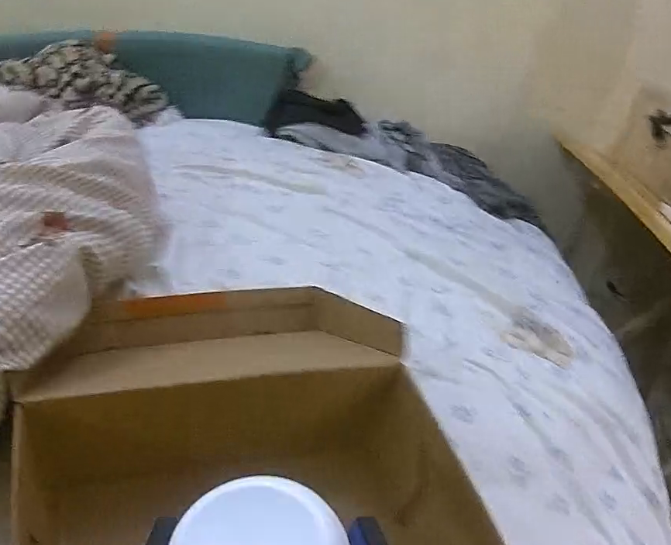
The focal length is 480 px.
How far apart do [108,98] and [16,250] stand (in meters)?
0.760

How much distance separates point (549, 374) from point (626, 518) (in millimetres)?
204

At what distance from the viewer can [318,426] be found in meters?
0.366

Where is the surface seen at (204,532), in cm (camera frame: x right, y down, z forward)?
(-2.5, 5.0, 8.1)

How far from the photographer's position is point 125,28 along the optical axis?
1.043 m

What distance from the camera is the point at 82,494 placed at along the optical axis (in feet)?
0.970

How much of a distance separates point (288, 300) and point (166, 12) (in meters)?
0.941

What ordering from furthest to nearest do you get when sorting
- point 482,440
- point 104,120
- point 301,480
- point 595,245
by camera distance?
point 595,245, point 104,120, point 482,440, point 301,480

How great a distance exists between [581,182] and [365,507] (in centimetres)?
110.2

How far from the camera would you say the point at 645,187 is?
1.054 metres

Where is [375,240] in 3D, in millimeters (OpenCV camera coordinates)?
(62, -50, 741)

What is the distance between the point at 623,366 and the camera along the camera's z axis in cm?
63.4

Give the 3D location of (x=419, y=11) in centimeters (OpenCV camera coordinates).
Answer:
(21.1, -62.6, 99.7)

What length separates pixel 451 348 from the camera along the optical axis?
557mm

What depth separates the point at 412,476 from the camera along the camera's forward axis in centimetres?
34.1

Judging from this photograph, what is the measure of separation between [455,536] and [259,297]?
30.8 cm

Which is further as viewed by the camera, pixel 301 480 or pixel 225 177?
pixel 225 177

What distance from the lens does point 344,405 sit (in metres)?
0.362

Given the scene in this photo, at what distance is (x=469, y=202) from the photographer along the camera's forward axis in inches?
39.29

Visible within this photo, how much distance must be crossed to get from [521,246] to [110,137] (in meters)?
0.723

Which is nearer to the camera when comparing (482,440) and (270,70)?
(482,440)

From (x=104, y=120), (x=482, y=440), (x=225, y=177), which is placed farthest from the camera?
(x=225, y=177)

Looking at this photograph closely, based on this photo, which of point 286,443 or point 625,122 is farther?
point 625,122
